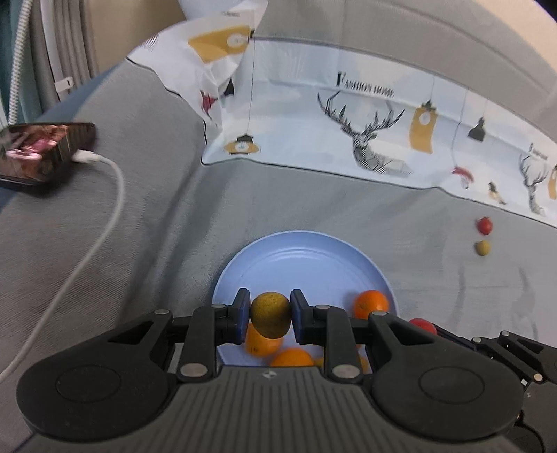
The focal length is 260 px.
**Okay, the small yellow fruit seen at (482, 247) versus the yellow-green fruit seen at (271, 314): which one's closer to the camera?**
the yellow-green fruit

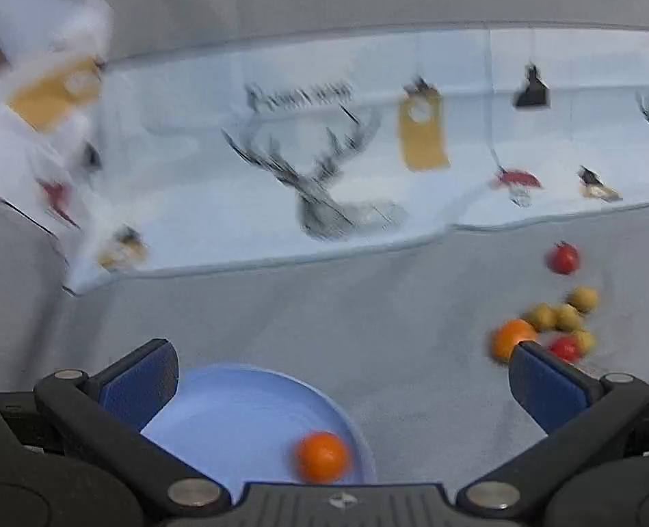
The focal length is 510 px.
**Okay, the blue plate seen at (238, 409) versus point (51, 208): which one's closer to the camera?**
the blue plate seen at (238, 409)

